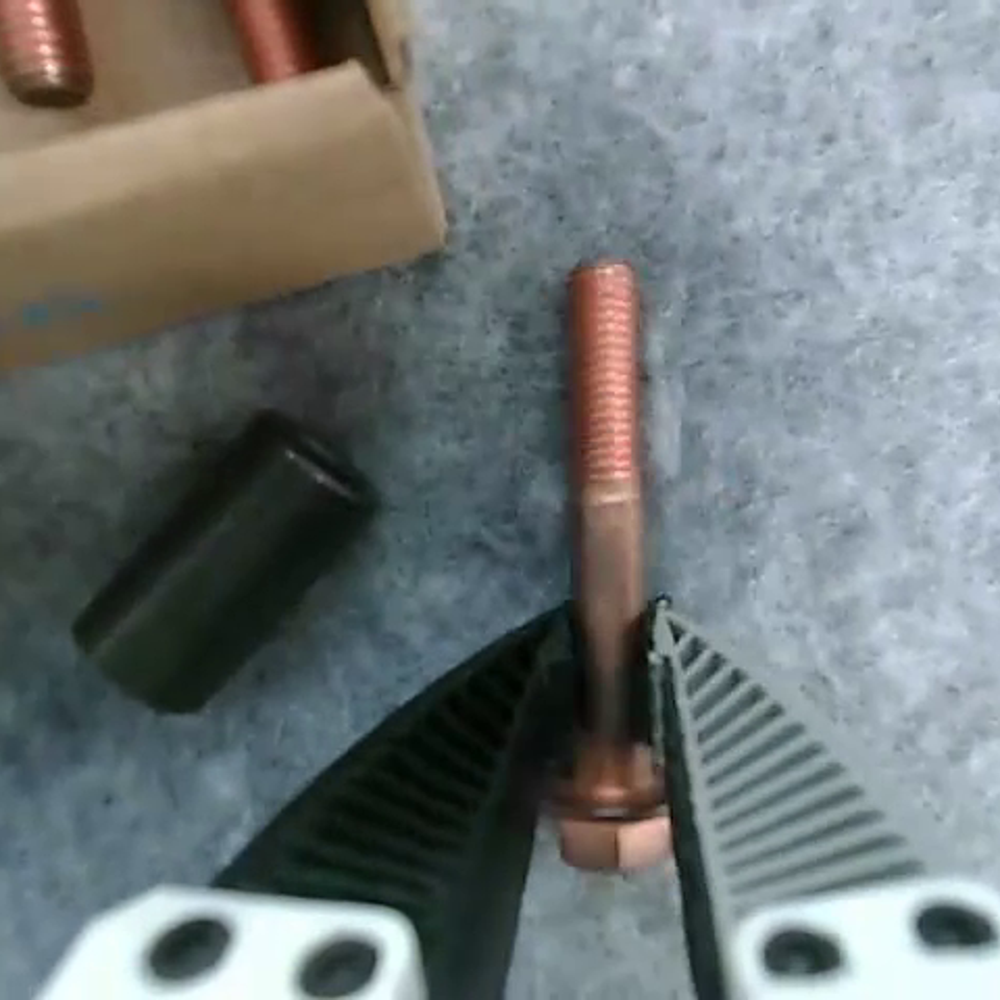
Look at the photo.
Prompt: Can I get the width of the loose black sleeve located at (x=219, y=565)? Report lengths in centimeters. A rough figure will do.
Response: 2 cm or so.

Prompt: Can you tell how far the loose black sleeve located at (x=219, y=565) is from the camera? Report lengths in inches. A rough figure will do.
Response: Somewhere near 4 in.

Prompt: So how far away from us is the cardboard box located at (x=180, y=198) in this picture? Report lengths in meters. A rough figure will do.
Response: The camera is 0.07 m from the cardboard box located at (x=180, y=198).

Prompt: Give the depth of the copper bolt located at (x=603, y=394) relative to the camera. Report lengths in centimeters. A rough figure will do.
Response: The copper bolt located at (x=603, y=394) sits about 12 cm away.

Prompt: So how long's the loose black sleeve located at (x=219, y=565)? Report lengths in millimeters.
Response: I'd put the loose black sleeve located at (x=219, y=565) at 36 mm.

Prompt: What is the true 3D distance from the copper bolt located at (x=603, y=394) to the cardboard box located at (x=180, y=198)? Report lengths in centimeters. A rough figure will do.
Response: 6 cm

